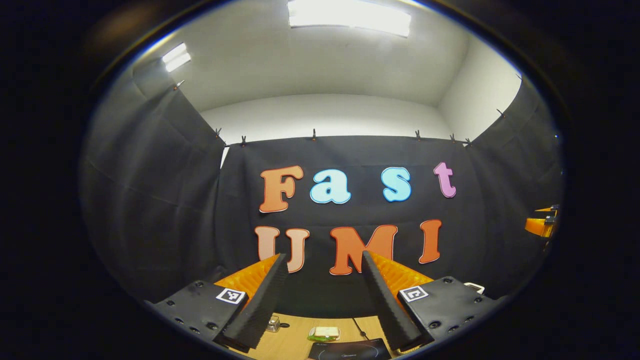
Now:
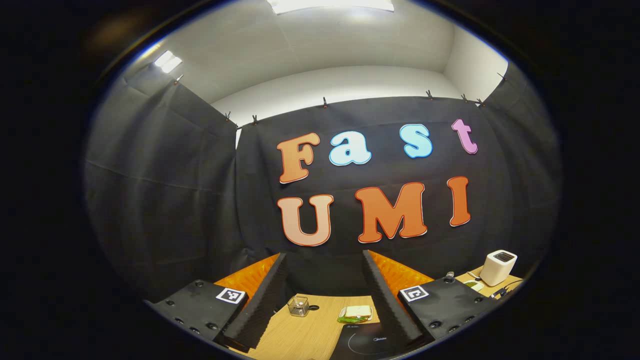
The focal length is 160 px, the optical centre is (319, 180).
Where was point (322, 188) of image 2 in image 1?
[299, 222]
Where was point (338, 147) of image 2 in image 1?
[319, 184]
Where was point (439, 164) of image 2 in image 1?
[415, 208]
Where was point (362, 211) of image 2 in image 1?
[335, 247]
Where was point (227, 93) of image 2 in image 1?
[220, 104]
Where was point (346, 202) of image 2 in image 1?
[321, 238]
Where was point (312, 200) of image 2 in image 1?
[288, 232]
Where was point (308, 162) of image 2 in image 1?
[289, 195]
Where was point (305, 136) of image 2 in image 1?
[290, 168]
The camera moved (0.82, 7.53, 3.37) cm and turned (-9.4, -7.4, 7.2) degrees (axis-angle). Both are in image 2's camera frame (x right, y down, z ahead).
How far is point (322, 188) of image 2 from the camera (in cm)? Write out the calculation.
In image 1: (299, 222)
Lens distortion: too large to triangulate
Depth ≈ 85.0 cm
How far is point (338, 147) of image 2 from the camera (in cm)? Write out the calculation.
In image 1: (319, 184)
Lens distortion: small
Without the rotation = (319, 184) rotated by (9.4, 7.4, -7.2) degrees = (339, 156)
Parallax in y = 156 − 147 = 9 px, too small to triangulate
Depth ≈ 88.8 cm
